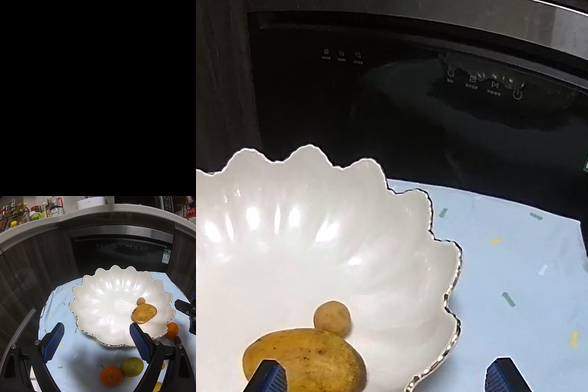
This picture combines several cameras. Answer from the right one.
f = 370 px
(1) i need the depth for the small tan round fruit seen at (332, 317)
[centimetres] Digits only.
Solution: 23
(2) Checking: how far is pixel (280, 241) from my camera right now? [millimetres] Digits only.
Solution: 317
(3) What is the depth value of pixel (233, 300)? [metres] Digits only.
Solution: 0.27
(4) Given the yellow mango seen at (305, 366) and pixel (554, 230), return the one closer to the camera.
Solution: yellow mango seen at (305, 366)
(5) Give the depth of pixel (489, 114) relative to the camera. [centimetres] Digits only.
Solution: 43
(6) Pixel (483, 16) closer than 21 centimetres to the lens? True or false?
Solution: false
